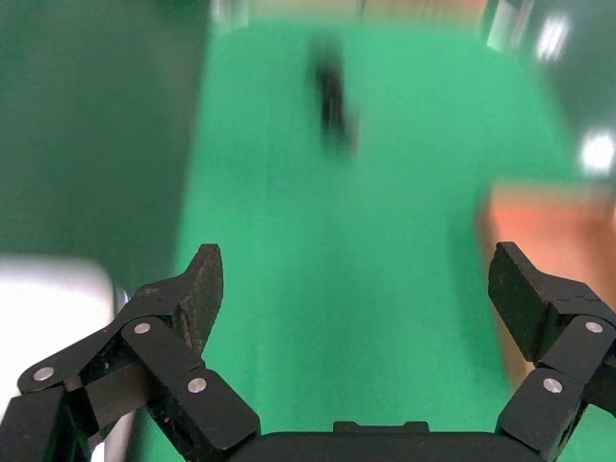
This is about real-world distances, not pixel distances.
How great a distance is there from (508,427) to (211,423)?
0.050 m

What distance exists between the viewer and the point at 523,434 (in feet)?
0.215

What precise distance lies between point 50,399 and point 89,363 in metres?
0.012

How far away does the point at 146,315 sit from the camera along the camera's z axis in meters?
0.105

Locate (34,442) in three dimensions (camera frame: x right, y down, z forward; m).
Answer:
(-0.045, 0.035, 0.071)

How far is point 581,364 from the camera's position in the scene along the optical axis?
81 millimetres

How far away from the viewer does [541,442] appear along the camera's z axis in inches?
2.53

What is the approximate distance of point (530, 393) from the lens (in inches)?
2.90

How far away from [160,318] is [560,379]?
3.52 inches

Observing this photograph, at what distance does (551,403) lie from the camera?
71mm

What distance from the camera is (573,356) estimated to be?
8.3 centimetres

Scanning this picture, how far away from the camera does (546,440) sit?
0.212 feet

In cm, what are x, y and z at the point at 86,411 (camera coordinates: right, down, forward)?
(-4.7, 3.8, 9.1)

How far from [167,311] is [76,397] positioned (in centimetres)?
2.6

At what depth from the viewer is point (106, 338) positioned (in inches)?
3.87

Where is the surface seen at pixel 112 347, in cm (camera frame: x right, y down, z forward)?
(-4.5, 2.7, 9.8)
